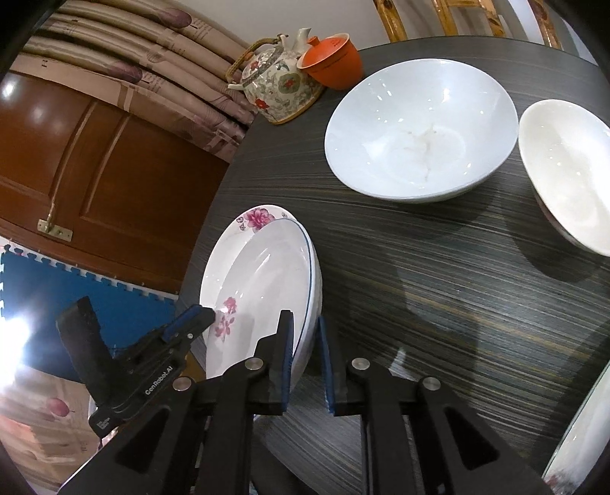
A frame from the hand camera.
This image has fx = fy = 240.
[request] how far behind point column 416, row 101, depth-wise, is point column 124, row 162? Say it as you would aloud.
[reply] Forty-seven centimetres
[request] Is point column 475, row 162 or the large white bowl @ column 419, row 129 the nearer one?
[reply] Point column 475, row 162
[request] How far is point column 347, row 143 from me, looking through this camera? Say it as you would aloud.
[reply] Seventeen centimetres
